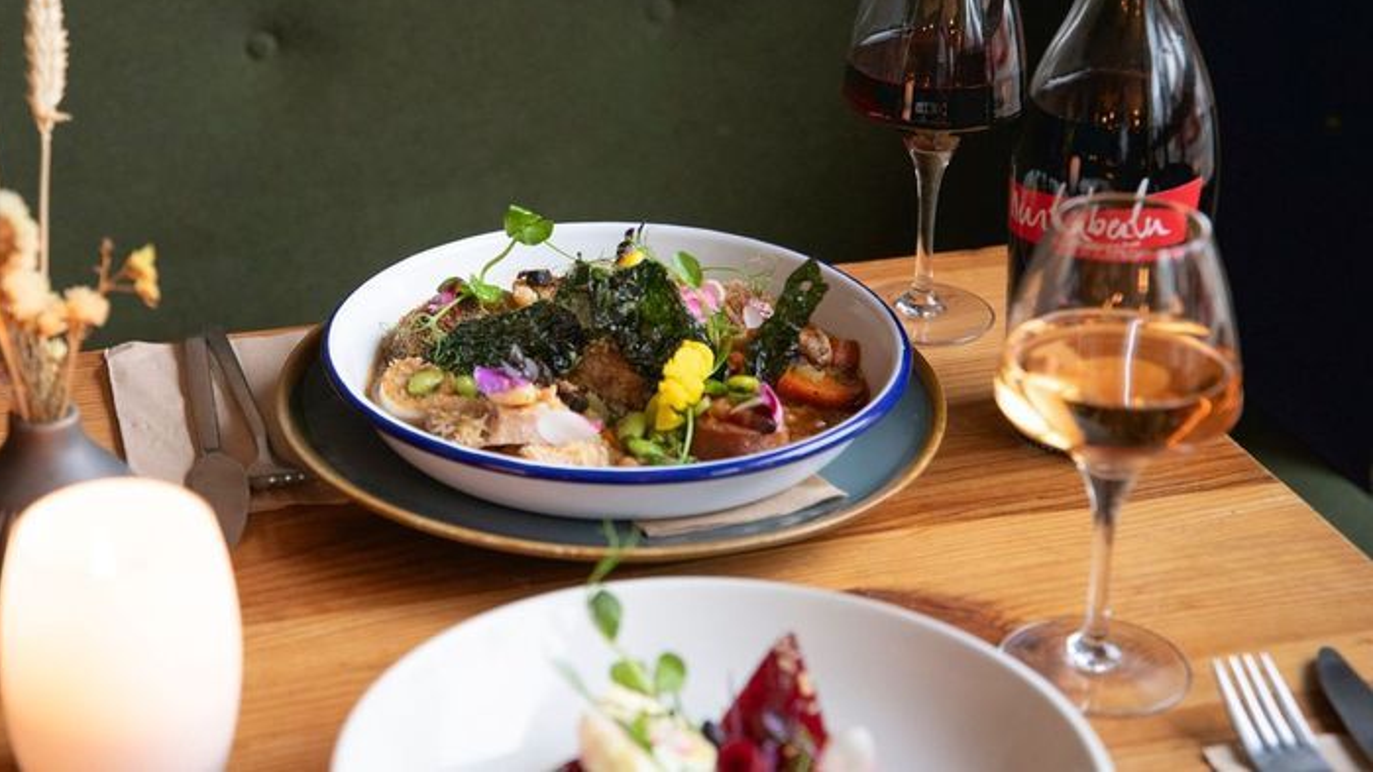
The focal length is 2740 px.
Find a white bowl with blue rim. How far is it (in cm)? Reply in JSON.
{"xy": [609, 482], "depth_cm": 106.9}
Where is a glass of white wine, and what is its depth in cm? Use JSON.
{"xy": [1118, 407], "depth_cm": 96.6}
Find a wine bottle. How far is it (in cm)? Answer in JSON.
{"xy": [1122, 34], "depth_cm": 121.0}
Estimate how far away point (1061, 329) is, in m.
0.97
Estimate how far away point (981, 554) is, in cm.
111.1
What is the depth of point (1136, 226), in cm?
96.7
